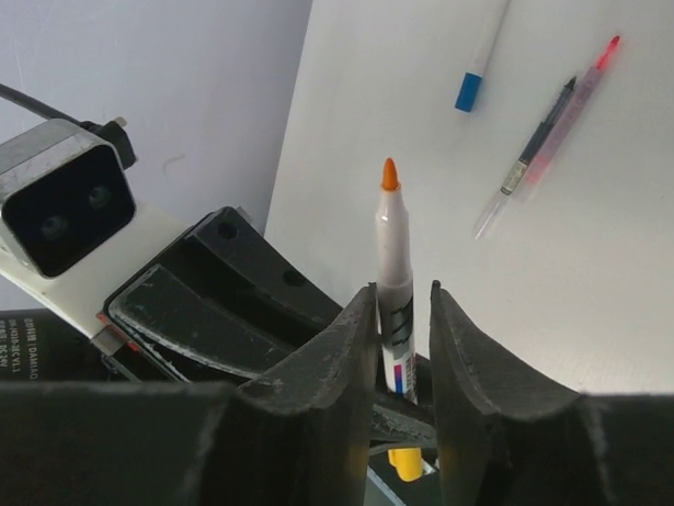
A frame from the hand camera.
Should the yellow cap @ [412, 462] go down or up in the frame in order to reach the pen @ [392, 232]? Return JSON.
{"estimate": "up"}
The pen @ [392, 232] is the goal; which way does the yellow cap @ [412, 462] move relative to the camera: farther or closer? Return JSON.
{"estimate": "closer"}
